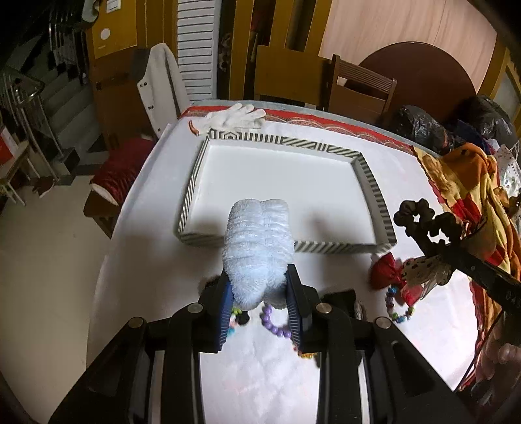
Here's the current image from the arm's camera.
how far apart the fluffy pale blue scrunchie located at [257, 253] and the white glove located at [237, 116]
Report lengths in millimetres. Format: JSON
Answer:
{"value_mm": 441}
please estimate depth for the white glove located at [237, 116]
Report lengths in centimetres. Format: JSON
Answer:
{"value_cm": 45.1}
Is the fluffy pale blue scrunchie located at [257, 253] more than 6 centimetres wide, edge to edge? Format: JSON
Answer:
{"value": false}
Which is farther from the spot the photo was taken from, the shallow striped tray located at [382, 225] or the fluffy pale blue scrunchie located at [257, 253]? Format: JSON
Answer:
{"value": "shallow striped tray"}
